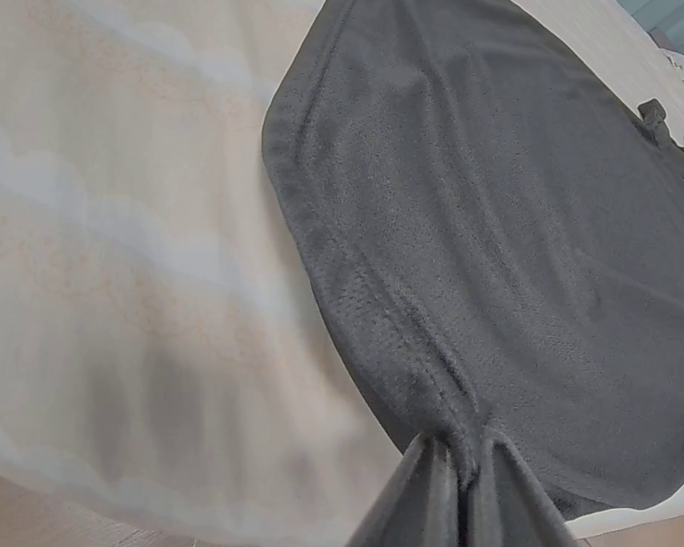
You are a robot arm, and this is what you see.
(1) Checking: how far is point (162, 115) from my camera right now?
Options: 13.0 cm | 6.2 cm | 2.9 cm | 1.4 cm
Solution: 13.0 cm
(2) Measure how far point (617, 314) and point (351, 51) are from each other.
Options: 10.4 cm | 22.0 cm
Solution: 22.0 cm
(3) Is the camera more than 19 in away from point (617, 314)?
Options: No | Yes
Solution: No
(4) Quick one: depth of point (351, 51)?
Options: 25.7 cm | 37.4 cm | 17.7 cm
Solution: 17.7 cm
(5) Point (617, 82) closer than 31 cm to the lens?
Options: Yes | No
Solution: No
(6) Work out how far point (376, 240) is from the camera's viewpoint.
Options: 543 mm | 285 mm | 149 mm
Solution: 149 mm
